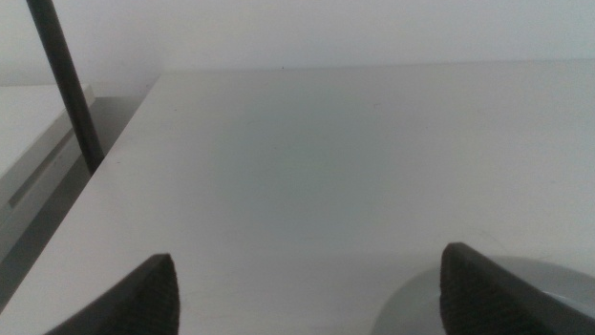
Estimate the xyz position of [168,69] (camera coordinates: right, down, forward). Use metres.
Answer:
(-0.187, -0.143, 0.633)

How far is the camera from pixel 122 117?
2.236 ft

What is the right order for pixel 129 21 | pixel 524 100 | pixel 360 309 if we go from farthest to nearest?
pixel 129 21 > pixel 524 100 > pixel 360 309

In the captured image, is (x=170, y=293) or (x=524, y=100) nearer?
(x=170, y=293)

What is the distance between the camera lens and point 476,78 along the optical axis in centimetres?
56.2

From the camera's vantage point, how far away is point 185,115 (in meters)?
0.516

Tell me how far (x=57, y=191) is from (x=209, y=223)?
239 mm

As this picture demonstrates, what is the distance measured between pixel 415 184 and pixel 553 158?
13.5 cm

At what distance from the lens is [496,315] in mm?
89

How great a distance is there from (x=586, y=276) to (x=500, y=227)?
0.214 ft

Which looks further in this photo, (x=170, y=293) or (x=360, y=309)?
(x=360, y=309)

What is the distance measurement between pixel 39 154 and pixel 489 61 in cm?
57.0

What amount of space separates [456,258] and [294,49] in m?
0.536

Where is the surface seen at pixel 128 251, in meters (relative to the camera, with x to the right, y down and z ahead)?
(-0.126, 0.063, 0.324)

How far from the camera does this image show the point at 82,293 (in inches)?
11.47

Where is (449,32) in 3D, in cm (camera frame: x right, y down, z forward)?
(20.4, -18.1, 58.1)

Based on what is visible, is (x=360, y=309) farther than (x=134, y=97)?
No

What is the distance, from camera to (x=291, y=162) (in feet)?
1.364

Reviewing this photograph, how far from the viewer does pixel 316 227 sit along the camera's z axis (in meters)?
0.335

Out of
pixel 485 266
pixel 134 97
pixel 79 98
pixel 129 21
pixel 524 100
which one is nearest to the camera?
pixel 485 266

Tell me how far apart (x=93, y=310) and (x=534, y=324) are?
8.3 centimetres

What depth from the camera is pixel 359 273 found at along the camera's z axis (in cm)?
29.4

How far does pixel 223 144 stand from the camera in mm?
453
